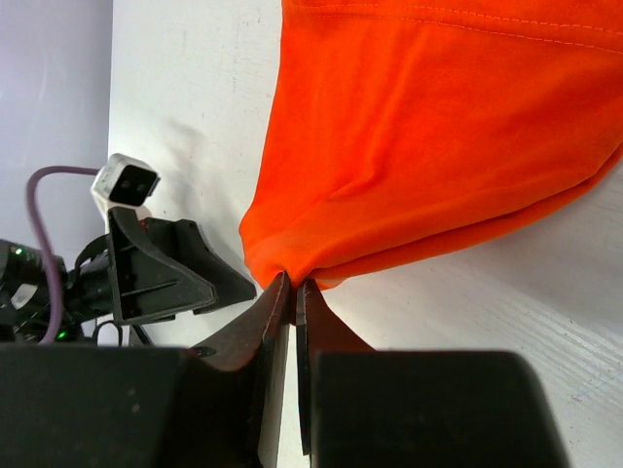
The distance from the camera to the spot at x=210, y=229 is 40.7 centimetres.
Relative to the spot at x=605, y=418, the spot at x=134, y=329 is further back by 44.4 centimetres.
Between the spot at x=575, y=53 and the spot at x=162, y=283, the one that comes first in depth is the spot at x=575, y=53.
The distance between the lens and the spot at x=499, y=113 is 17.2 centimetres.
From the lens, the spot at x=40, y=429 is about 2.9 centimetres away.
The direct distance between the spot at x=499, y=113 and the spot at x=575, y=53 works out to 3.4 centimetres.
